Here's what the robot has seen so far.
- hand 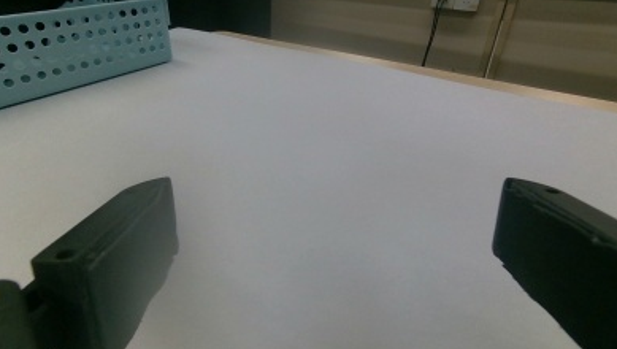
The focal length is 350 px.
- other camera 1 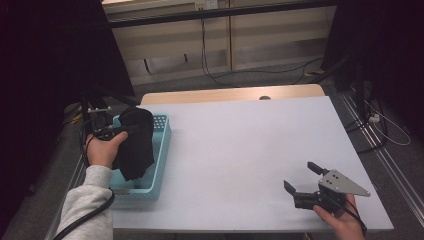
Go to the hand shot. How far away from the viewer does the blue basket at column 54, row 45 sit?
0.354 m

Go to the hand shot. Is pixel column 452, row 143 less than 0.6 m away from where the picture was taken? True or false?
true

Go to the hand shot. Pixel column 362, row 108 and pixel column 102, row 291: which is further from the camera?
pixel column 362, row 108

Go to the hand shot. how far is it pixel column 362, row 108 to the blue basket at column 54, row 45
0.329 m

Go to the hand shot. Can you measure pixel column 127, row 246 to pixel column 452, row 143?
0.277 m

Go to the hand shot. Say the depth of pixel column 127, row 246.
0.068 m

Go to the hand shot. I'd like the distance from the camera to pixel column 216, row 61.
0.476 m

